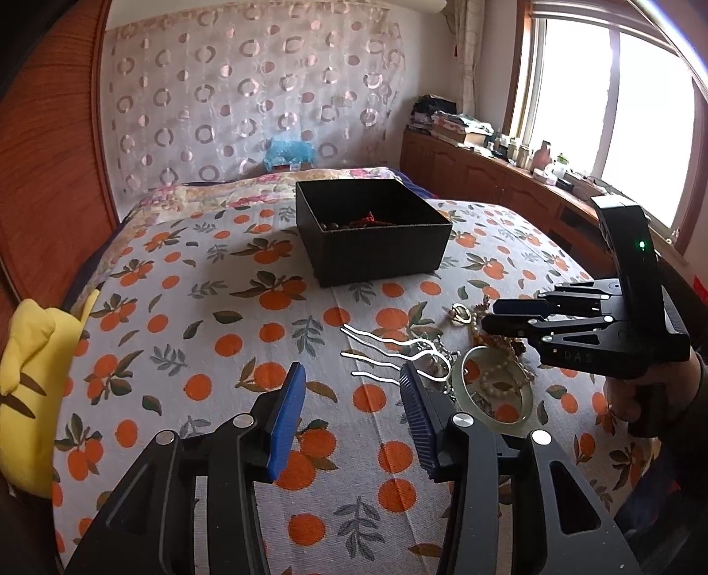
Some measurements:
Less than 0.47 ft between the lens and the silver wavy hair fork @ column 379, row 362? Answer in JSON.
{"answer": false}
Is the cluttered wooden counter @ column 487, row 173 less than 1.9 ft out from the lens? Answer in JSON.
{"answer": false}
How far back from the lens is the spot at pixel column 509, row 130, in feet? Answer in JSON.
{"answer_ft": 4.7}
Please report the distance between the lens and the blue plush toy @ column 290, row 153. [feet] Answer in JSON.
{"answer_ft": 5.8}
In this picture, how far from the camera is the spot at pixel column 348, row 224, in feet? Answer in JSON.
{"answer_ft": 1.1}
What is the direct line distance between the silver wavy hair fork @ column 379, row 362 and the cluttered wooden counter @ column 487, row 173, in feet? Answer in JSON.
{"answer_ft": 5.4}
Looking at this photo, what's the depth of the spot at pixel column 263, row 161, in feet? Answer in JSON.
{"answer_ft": 5.9}
